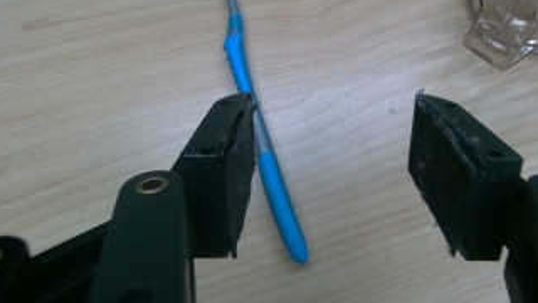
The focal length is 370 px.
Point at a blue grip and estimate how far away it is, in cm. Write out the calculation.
Pixel: (274, 184)
Endpoints: (263, 154), (302, 264)
Span in the image = sqrt((302 - 263)^2 + (264 - 154)^2) = 117 px
True span ≈ 4.9 cm
Depth = focal length * true span / span in the image = 370 * 4.9 / 117 = 15.5 cm
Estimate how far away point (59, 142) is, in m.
0.183
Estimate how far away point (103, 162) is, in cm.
17.7
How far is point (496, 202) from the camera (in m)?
0.073
